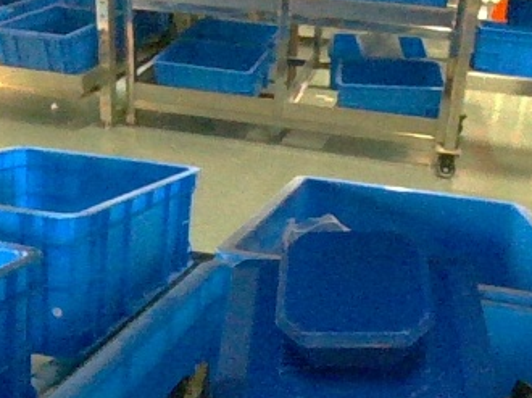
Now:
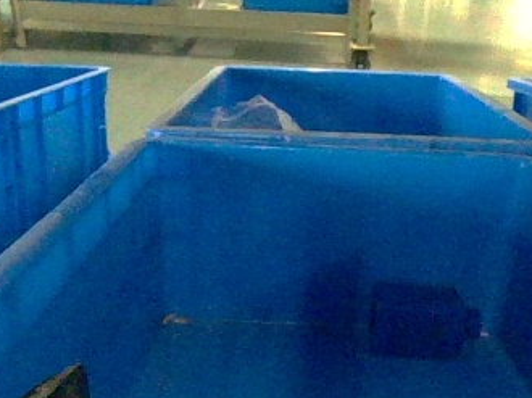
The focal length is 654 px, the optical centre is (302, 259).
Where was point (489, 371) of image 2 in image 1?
out of view
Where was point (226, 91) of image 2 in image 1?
[302, 203]
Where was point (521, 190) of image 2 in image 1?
out of view
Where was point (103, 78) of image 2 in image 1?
[193, 178]
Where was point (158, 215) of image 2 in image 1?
[217, 332]
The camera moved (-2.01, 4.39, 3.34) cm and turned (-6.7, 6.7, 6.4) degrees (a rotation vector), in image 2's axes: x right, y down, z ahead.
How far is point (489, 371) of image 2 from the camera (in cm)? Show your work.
Match in image 1: out of view, so can't triangulate
Estimated depth ≈ 49.4 cm
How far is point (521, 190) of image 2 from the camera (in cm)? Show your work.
Match in image 1: out of view, so can't triangulate
Estimated depth ≈ 50.2 cm
